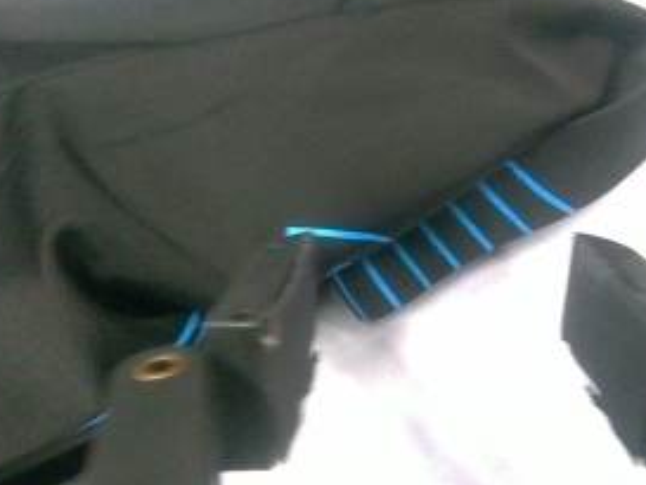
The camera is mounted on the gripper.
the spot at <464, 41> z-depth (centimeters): 21.0
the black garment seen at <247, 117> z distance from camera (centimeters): 21.2
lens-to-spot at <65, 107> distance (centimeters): 23.4
